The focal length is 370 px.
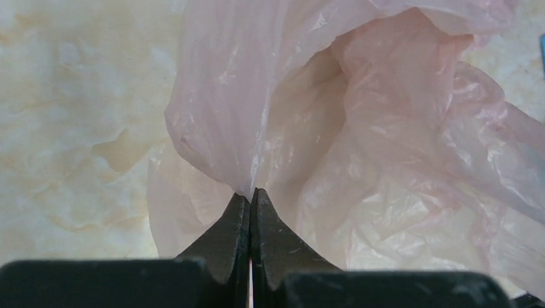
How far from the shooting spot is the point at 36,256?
255 millimetres

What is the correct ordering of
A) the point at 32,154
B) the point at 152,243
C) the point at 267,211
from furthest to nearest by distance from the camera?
the point at 152,243
the point at 32,154
the point at 267,211

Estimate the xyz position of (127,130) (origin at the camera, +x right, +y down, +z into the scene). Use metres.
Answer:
(-0.110, -0.018, 0.272)

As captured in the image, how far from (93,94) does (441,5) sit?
0.777ft

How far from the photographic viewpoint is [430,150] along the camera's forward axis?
24.0cm

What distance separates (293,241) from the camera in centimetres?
9.1

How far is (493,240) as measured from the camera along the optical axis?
0.842ft

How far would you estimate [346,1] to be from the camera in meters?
0.199

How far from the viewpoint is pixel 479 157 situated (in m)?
0.238

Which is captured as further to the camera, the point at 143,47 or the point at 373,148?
the point at 143,47

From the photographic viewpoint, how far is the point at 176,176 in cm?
28.5

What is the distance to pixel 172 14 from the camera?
27.8 cm

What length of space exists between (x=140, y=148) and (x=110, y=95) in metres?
0.045

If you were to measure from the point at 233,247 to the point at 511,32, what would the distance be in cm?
44.9

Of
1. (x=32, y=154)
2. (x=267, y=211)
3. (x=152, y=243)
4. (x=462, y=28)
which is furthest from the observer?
(x=152, y=243)

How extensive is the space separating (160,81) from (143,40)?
0.033 meters

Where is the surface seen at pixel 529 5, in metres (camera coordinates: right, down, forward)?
(0.283, -0.165, 0.417)

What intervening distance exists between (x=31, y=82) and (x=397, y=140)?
25.3cm

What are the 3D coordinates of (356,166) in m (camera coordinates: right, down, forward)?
(0.054, 0.008, 0.241)

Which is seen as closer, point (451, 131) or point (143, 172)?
point (451, 131)

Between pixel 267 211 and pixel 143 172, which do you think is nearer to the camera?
pixel 267 211

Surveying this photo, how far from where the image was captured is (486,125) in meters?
0.237

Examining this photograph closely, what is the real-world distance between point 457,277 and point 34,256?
297 mm
